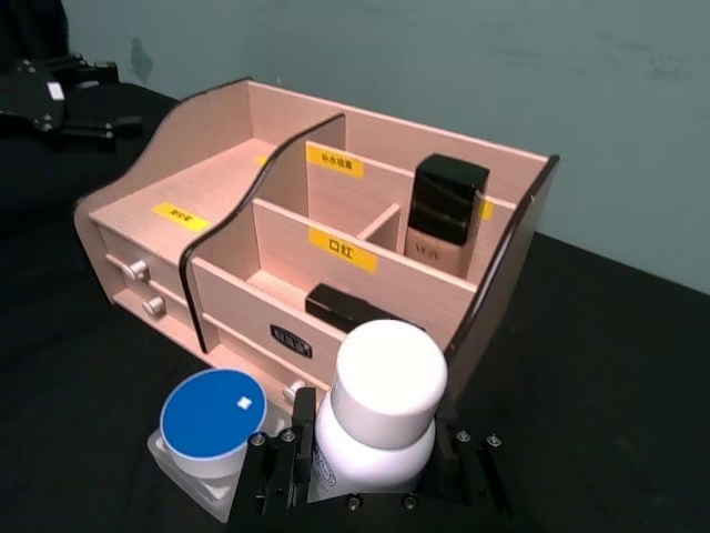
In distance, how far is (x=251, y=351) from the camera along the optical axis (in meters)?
0.291

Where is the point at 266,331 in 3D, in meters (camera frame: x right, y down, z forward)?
(-0.050, 0.038, 0.256)

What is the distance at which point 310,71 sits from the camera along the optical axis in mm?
553

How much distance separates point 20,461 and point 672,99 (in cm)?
52.7

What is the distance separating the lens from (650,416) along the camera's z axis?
0.952ft

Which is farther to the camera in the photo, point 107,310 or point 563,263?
point 563,263

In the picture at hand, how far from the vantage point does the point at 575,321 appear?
35.8 cm

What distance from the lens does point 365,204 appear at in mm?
317

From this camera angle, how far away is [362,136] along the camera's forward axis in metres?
0.353

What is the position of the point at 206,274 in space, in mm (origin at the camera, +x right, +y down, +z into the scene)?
(-87, 5, 262)

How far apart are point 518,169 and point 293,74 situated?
1.266ft

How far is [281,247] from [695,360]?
0.322 meters

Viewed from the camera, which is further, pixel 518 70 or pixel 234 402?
pixel 518 70

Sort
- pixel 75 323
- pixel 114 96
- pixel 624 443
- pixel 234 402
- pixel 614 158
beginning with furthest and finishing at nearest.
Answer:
pixel 114 96 > pixel 614 158 > pixel 75 323 > pixel 624 443 > pixel 234 402

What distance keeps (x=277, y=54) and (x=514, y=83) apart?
31.5cm

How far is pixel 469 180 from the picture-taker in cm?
23.6

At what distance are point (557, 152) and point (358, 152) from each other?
203 mm

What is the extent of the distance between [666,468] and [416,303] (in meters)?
0.184

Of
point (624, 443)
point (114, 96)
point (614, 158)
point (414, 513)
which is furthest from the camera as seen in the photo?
point (114, 96)

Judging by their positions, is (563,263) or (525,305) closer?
(525,305)

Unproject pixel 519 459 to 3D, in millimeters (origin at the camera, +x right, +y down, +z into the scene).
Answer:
(102, 118, 265)

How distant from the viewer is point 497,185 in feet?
1.013

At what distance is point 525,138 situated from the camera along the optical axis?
433 millimetres
